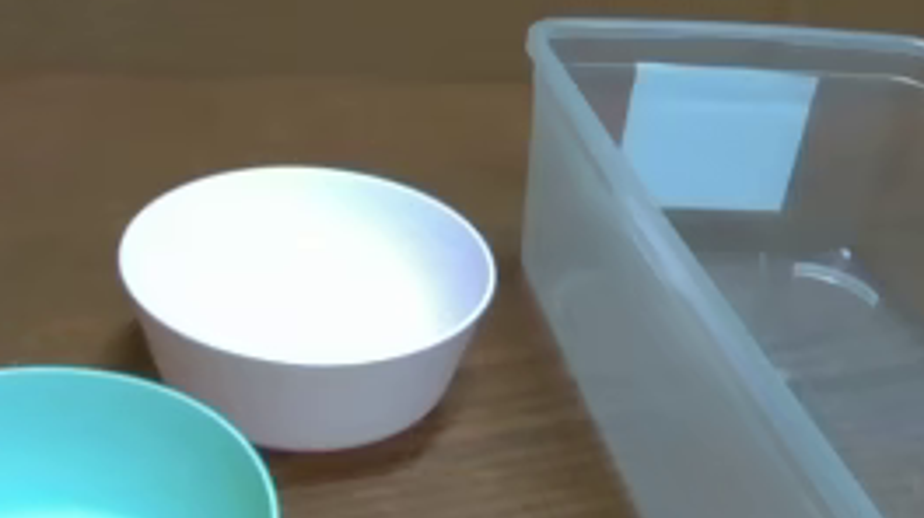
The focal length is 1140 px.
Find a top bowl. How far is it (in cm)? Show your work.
Position in the image: (306, 274)
Edge pixels: (137, 217), (450, 374)
Apparent size = √((450 - 137)² + (374 - 217)²) = 350 px
Actual size ≈ 11.6 cm
Depth = focal length · actual size / apparent size = 1140 · 11.6 / 350 = 37.8 cm
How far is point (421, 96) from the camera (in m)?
0.599
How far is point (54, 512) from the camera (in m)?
0.314
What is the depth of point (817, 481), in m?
0.234
